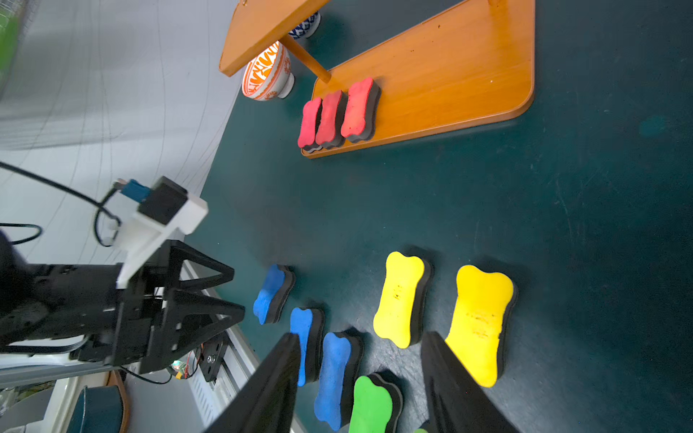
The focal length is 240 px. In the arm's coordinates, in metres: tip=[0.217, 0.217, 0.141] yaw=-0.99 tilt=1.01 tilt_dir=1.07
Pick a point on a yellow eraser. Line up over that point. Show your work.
Yellow eraser: at (479, 322)
Going straight down, the gripper lands at: (451, 337)
Offset right in the picture ~ 0.021 m
Offset up in the picture ~ 0.012 m
Picture right, in the arm's axes = (cos(yaw), sin(yaw)) = (cos(-0.99), sin(-0.99)) = (0.549, -0.836)
Picture up, in the arm's axes = (-sin(yaw), cos(yaw)) = (0.836, 0.549)
Move = offset right * picture right + offset up * picture up = 0.021 * (0.549, -0.836) + 0.012 * (0.836, 0.549) = (0.022, -0.011) m
Target = tip + move = (0.217, 0.217) + (0.022, -0.011) = (0.239, 0.206) m
Length of the move = sqrt(0.022**2 + (-0.011)**2) = 0.025 m
Lined up to begin with (within 0.02 m)? 0.025 >= 0.02, so no
